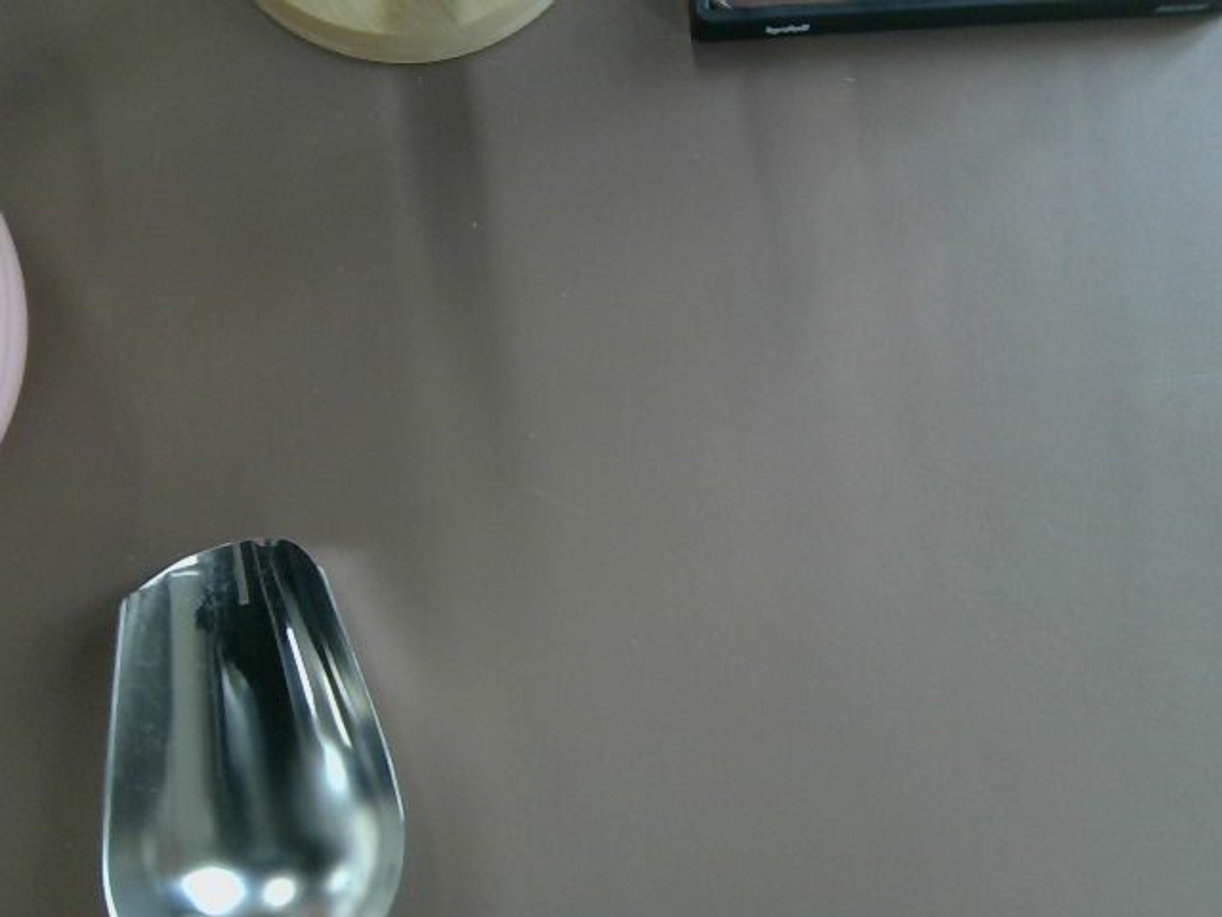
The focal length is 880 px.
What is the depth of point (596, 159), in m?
0.320
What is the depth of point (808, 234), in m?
0.323
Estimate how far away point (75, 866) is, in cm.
31.7
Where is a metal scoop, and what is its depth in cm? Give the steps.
Position in the image: (249, 767)
Edges: (109, 728), (380, 728)
Span in the image = 380 - 109 = 271 px
Real span ≈ 8.8 cm
Depth = focal length × real span / span in the image = 880 × 8.8 / 271 = 28.6 cm
